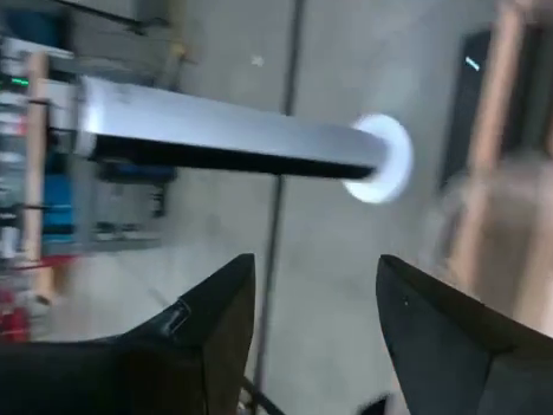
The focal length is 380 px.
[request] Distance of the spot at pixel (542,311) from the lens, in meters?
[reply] It's roughly 0.194 m from the lens.
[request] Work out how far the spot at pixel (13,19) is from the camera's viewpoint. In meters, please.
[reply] Its depth is about 3.042 m.
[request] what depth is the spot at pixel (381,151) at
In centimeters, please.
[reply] It's about 114.8 cm away.
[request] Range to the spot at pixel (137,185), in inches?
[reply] Roughly 101.6 in from the viewpoint.
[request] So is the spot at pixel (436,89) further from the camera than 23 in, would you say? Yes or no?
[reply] Yes
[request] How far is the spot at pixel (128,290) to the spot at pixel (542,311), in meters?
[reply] Around 3.390 m.
